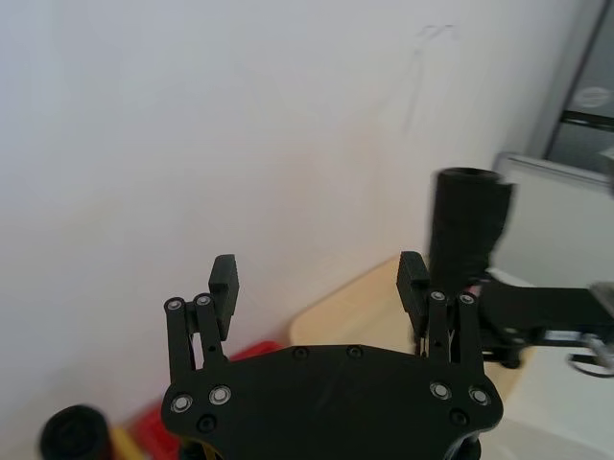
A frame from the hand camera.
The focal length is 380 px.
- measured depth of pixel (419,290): 6.2 in
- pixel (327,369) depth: 4.5 in
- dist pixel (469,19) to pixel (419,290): 19.4 in
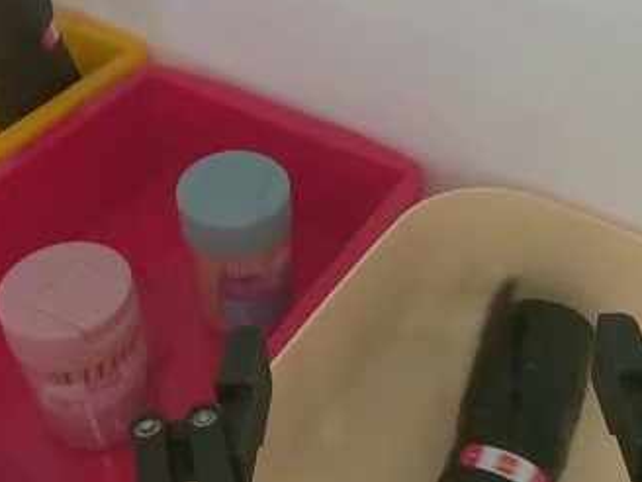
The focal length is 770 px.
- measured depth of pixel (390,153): 15.1 in
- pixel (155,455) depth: 5.8 in
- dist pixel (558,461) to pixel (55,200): 10.8 in
